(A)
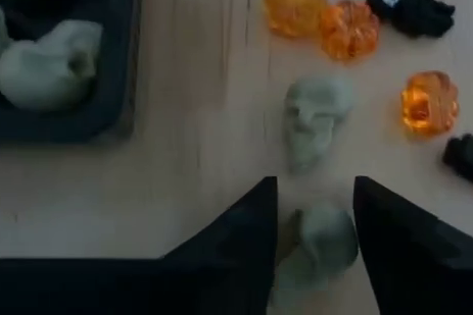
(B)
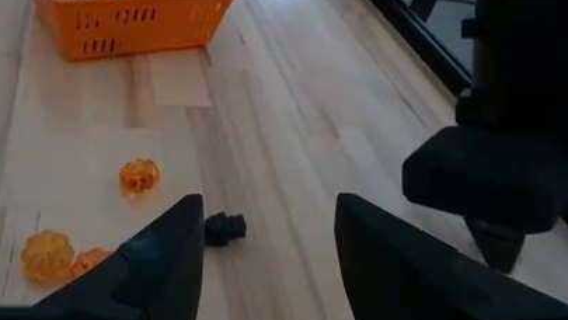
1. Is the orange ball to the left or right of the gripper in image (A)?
right
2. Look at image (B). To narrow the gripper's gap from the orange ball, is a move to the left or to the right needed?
left
